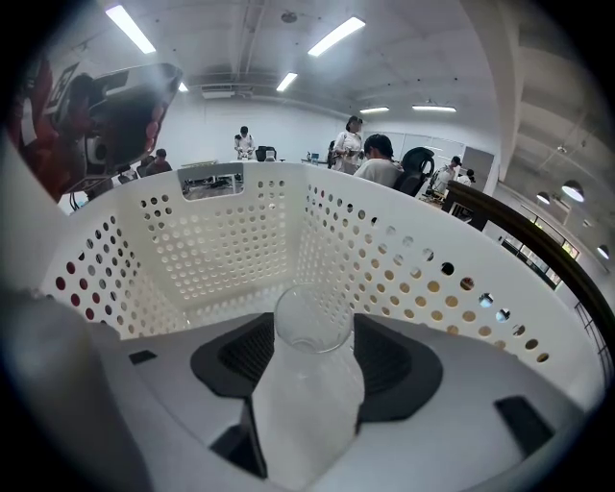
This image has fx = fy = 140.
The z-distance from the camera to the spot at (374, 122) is 4.586 metres.
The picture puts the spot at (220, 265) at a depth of 0.218 metres.
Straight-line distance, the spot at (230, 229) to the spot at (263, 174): 0.095 metres.
